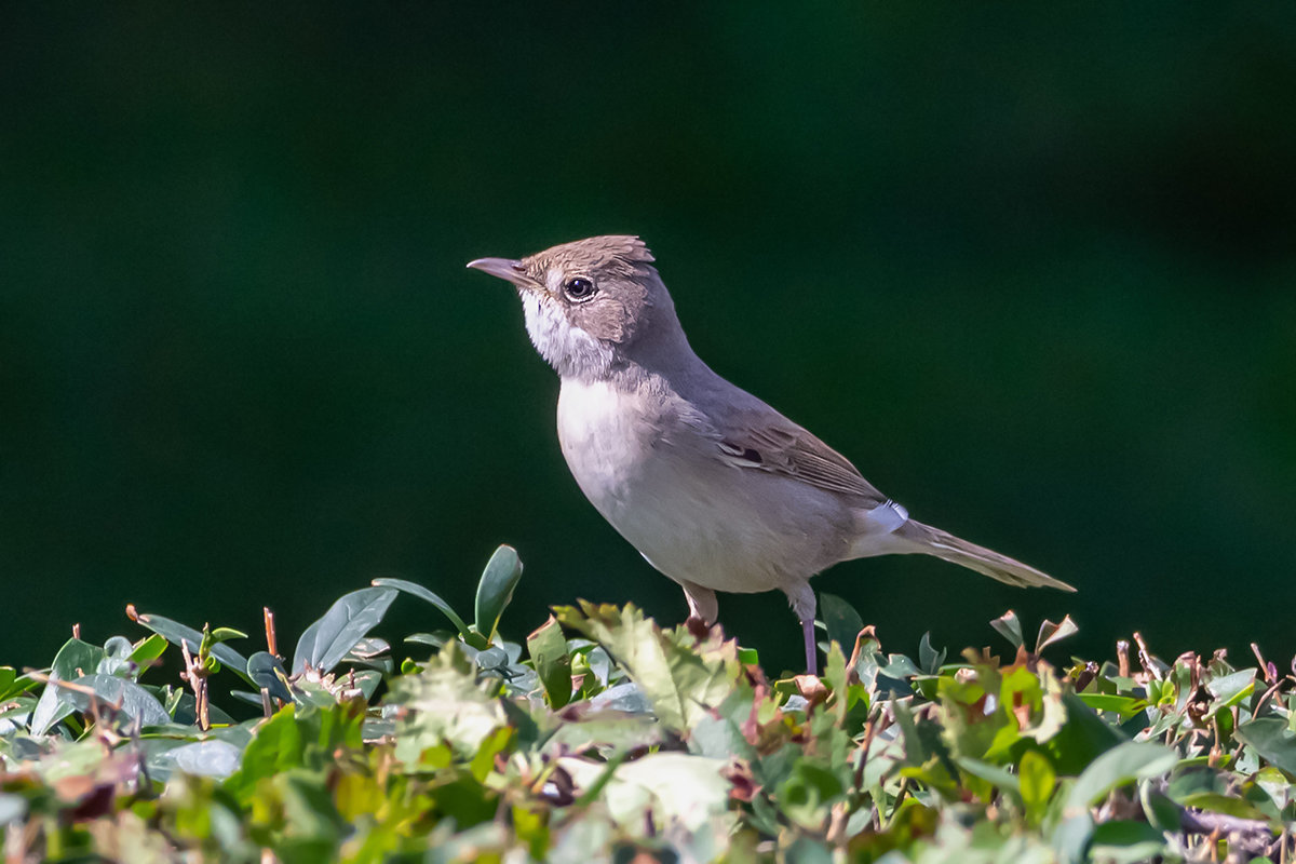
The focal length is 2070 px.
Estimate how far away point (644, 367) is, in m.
0.42
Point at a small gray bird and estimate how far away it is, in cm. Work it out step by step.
Position in the image: (701, 443)
Edge pixels: (473, 261), (1069, 589)
Size in pixels = √((1069 - 473)² + (589 - 261)²) = 680 px
Real size ≈ 13.8 cm
Distance from the camera = focal length · real size / size in pixels = 2070 · 13.8 / 680 = 42.0 cm
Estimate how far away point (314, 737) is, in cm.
24.7
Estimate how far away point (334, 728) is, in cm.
24.7
